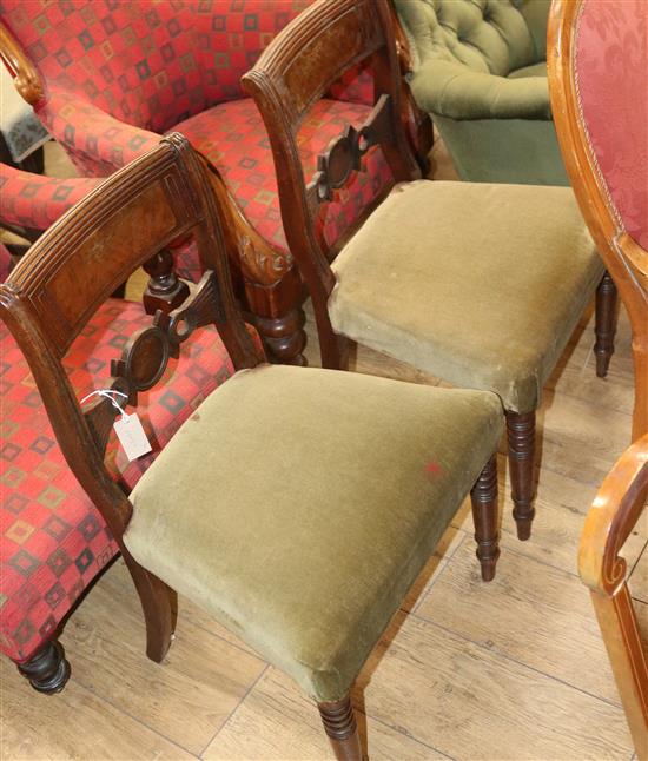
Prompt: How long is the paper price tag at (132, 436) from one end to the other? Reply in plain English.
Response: Estimated 0.06 metres.

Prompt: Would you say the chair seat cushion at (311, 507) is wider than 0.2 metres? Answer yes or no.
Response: yes

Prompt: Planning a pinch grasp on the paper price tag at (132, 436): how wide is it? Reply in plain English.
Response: Somewhere near 0.03 metres.

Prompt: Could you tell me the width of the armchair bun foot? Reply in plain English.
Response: My estimate is 0.08 metres.

